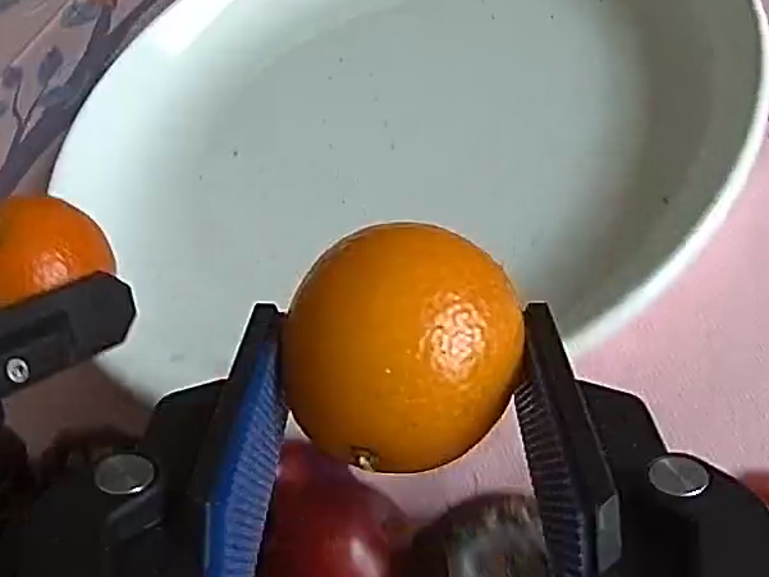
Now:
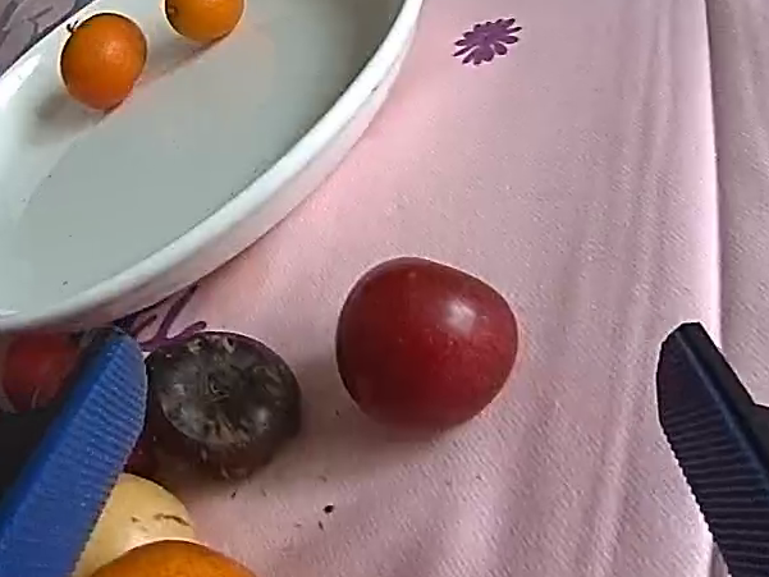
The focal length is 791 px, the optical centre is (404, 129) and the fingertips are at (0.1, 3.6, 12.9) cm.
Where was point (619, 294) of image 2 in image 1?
out of view
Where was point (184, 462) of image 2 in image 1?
out of view
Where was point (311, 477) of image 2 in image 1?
out of view
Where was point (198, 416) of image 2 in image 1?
out of view
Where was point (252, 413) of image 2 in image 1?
out of view
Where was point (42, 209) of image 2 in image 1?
[230, 198]
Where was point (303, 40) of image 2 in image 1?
[582, 64]
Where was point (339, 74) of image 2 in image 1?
[634, 126]
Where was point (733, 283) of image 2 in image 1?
out of view
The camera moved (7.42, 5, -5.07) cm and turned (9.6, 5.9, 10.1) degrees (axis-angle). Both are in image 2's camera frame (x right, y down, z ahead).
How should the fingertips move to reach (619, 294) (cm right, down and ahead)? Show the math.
In image 1: out of view, so can't triangulate
Estimated depth: about 18.3 cm
Right of the camera: about 5.2 cm
Down from the camera: about 4.0 cm
From the fingertips = (right, down, depth) - fingertips = (5.2, 4.0, 18.3) - (0.1, 3.6, 12.9) = (5.1, 0.4, 5.4) cm
Would closing now pinch that exact spot? no
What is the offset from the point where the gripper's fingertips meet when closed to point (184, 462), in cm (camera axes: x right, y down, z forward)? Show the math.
In image 1: out of view, so can't triangulate
Estimated depth: about 17.4 cm
Right of the camera: about -5.3 cm
Down from the camera: about 8.1 cm
From the fingertips = (right, down, depth) - fingertips = (-5.3, 8.1, 17.4) - (0.1, 3.6, 12.9) = (-5.4, 4.5, 4.5) cm
Would closing now pinch that exact spot? no
